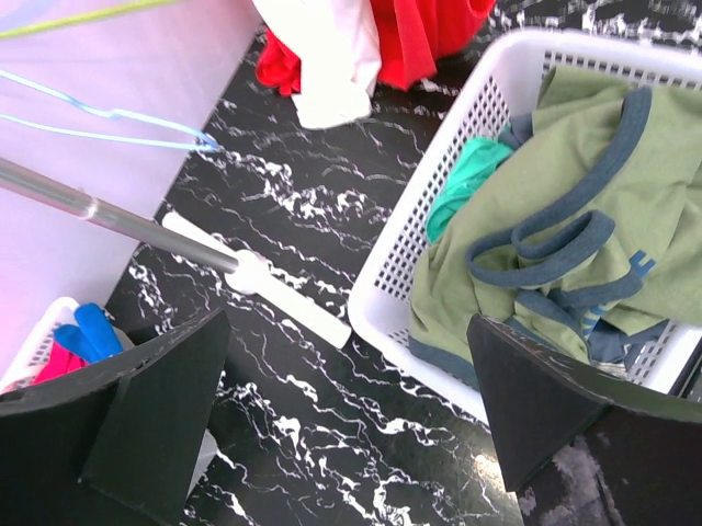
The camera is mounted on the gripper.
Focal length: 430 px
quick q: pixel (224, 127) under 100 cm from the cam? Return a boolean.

True

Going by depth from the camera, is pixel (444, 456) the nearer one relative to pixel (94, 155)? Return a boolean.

True

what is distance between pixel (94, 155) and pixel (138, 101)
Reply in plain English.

The real-world distance between pixel (94, 155) and pixel (138, 101) is approximately 10.1 cm.

